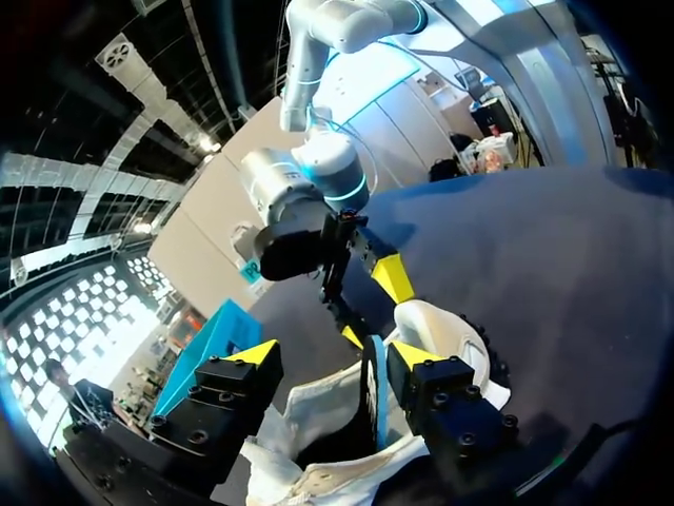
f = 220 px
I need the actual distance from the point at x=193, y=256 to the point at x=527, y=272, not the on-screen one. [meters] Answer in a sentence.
In the real scene, the point at x=193, y=256 and the point at x=527, y=272 are separated by 2.72 meters, point to point.

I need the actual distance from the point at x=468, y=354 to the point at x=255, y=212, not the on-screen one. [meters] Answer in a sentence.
In the real scene, the point at x=468, y=354 and the point at x=255, y=212 are separated by 2.29 meters, point to point.

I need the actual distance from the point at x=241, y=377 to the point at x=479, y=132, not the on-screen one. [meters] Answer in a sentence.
In the real scene, the point at x=241, y=377 and the point at x=479, y=132 are separated by 3.20 meters, point to point.

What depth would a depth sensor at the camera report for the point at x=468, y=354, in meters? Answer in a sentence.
The scene depth at the point at x=468, y=354 is 0.10 meters.

